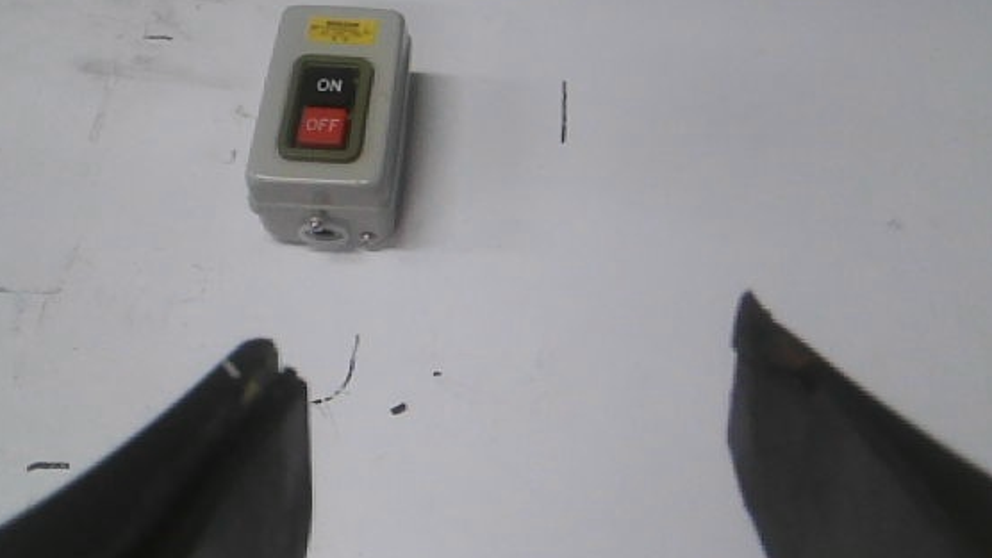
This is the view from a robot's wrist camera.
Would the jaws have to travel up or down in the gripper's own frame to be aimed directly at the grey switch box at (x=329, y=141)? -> down
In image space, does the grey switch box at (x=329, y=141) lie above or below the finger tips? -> above
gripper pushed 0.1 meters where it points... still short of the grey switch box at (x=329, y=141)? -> yes
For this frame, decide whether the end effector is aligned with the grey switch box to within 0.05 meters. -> no
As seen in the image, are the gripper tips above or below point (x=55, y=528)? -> above
